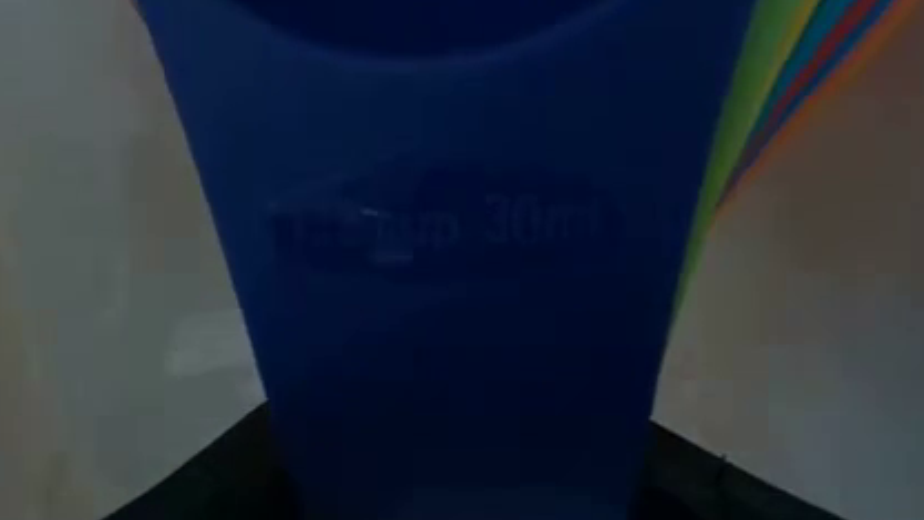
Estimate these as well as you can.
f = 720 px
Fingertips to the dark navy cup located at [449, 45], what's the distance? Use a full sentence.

Distance from the claw tips to the dark navy cup located at [449, 45] is estimated at 2.8in.

